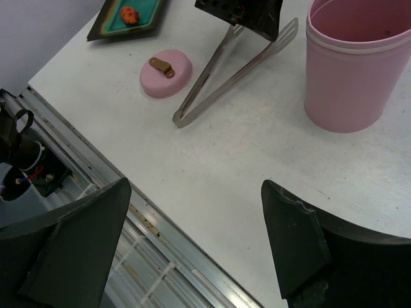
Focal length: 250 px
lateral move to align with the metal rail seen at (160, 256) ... left: 59 millimeters
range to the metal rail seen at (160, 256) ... 364 millimeters
